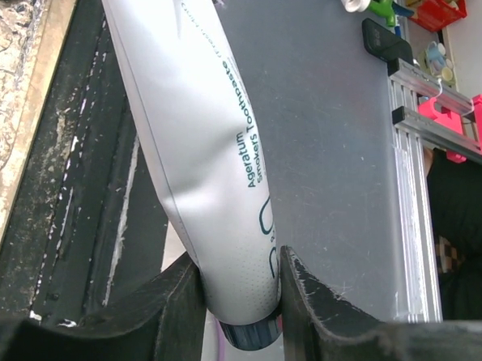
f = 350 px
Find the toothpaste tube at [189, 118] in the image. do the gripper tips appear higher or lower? lower
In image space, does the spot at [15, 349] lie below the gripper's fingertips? yes
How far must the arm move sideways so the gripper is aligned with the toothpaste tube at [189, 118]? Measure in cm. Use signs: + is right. -1
